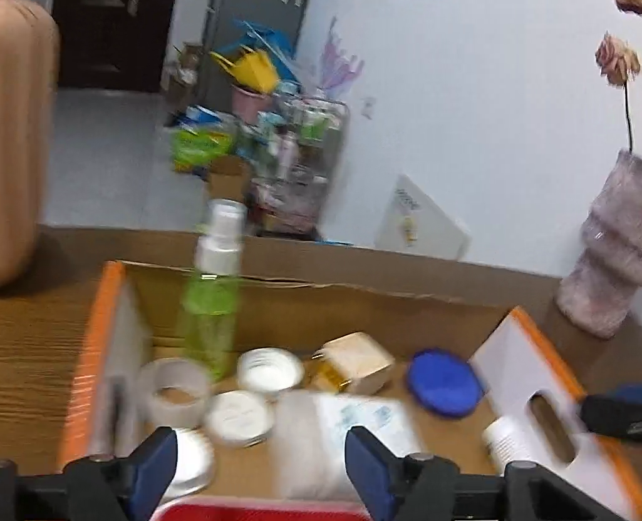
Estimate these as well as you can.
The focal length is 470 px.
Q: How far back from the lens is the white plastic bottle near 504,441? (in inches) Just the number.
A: 12.0
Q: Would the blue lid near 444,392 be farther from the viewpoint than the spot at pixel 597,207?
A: No.
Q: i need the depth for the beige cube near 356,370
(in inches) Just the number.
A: 12.4
